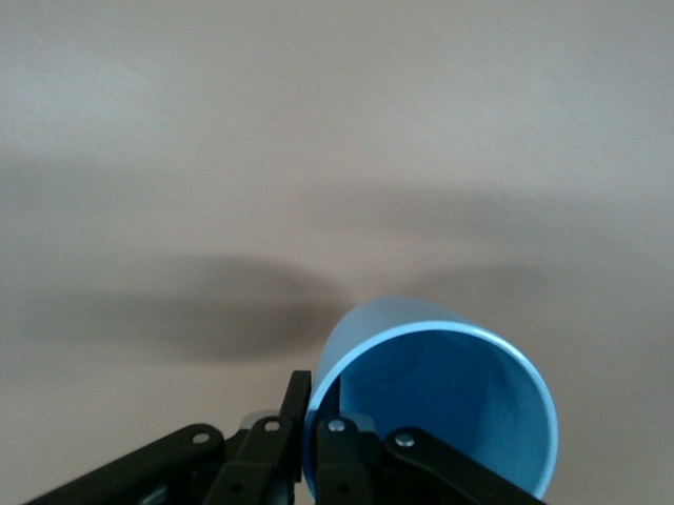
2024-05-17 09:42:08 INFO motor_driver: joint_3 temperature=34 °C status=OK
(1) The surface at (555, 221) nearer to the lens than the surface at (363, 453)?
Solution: no
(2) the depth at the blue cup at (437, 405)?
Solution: Looks like 195 mm.
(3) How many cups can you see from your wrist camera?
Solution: I can see one cup.
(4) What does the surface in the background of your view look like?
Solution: A plain, smooth greyish-beige surface
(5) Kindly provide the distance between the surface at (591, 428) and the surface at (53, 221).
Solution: That's roughly 437 mm.
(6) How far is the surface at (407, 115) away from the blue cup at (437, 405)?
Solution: I get 175 mm.
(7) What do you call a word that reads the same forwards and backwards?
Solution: A word that reads the same in both directions is called a palindrome.
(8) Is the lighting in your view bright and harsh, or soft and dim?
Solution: The lighting is soft and fairly dim, with blurry shadows.
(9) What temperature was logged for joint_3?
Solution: 34 °C
